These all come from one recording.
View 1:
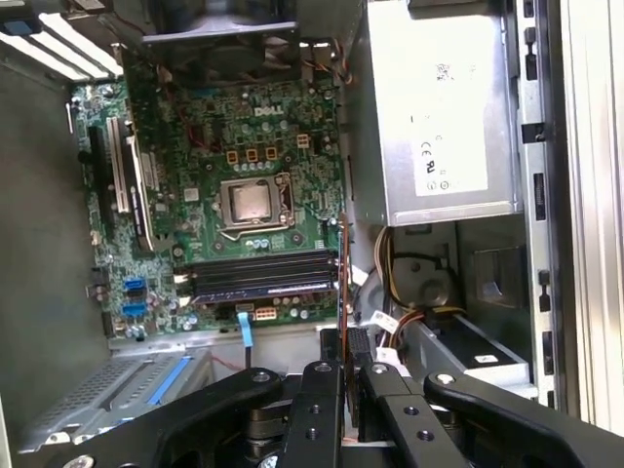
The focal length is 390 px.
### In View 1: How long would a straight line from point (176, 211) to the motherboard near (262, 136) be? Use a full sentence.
The segment joining point (176, 211) and the motherboard near (262, 136) has a length of 10.6 cm.

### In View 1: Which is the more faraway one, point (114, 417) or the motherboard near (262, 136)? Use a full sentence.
Comparing how far point (114, 417) and the motherboard near (262, 136) are from the camera, the farther is the motherboard near (262, 136).

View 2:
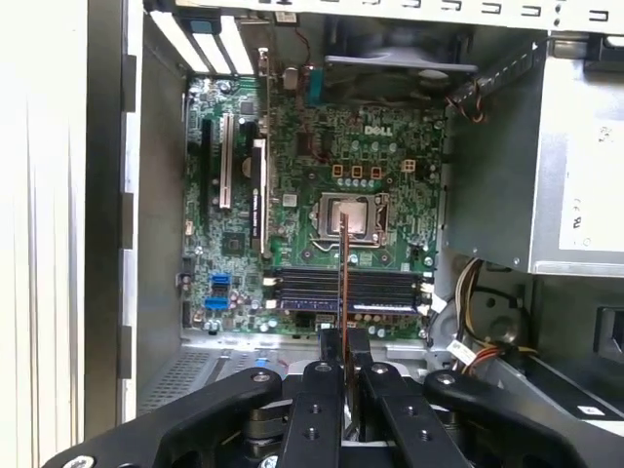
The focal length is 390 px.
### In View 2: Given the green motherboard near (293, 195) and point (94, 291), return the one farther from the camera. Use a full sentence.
From the camera's viewpoint, the farther of the green motherboard near (293, 195) and point (94, 291) is the green motherboard near (293, 195).

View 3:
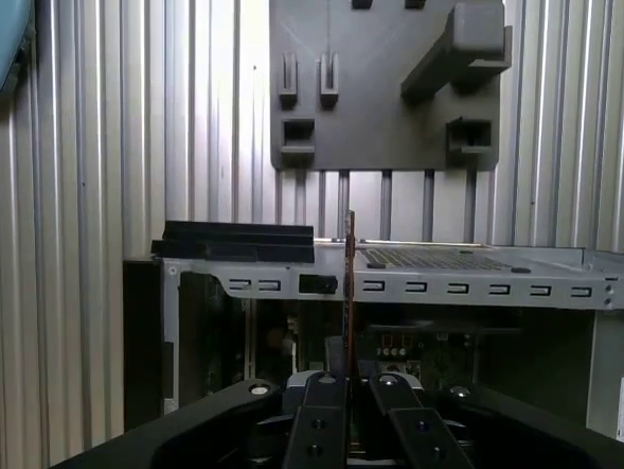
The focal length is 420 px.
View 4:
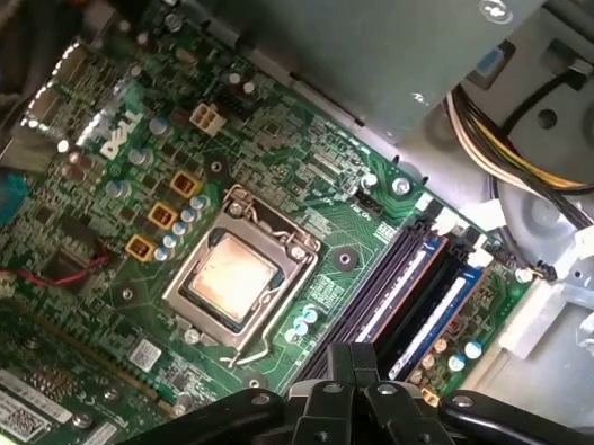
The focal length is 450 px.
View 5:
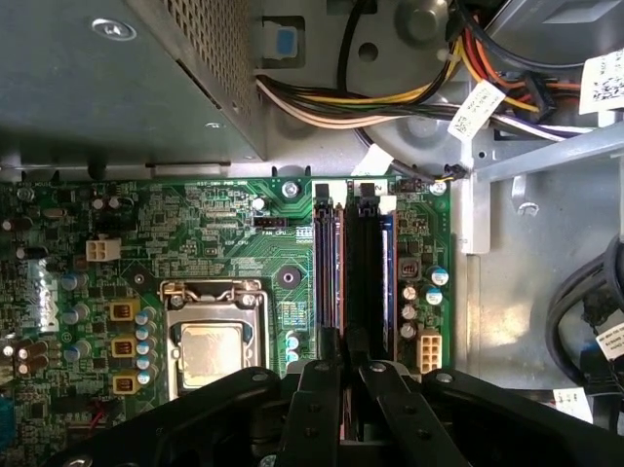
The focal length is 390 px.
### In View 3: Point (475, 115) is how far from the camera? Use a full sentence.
Point (475, 115) has a depth from the camera of 37.2 cm.

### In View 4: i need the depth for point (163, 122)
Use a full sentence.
The camera is separated from point (163, 122) by 20.8 cm.

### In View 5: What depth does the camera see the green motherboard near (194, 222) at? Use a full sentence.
The green motherboard near (194, 222) is at a depth of 19.1 cm.

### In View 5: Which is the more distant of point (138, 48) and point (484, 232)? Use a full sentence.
Out of point (138, 48) and point (484, 232), the one further from the camera is point (484, 232).

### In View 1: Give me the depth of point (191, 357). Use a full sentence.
The distance between the lens and point (191, 357) is 36.1 cm.

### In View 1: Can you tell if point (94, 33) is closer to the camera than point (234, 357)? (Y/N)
Y.

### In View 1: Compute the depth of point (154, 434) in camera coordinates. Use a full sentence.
In camera coordinates, point (154, 434) has a depth of 8.2 cm.

